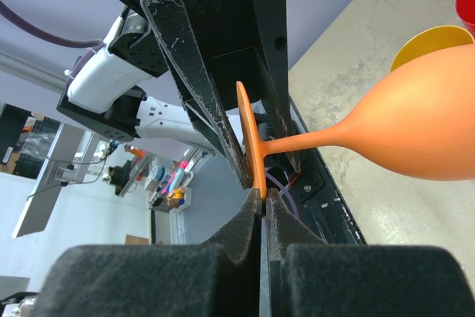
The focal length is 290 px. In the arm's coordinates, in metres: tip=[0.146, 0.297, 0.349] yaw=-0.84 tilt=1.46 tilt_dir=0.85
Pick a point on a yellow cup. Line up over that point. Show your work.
Yellow cup: pixel (443, 36)
Where the gripper would land: (465, 267)
Gap right in the picture ≈ 0.087 m (measured parallel to the ground, though from here the point appears left of the landing spot)
Gap up in the picture ≈ 0.202 m
Picture right, in the arm's axes = (cos(yaw), sin(yaw)) = (cos(-0.84), sin(-0.84)) = (0.667, -0.745)
Picture up, in the arm's axes = (-sin(yaw), cos(yaw)) = (0.745, 0.667)
Move = gap right · picture right + gap up · picture up = 0.087 · (0.667, -0.745) + 0.202 · (0.745, 0.667) = (0.209, 0.070) m
Target = tip + move = (0.146, 0.297) + (0.209, 0.070) = (0.355, 0.367) m
Length of the move = √(0.209² + 0.070²) = 0.220 m
Already lined up (within 0.02 m)? 0.220 ≥ 0.02, so no
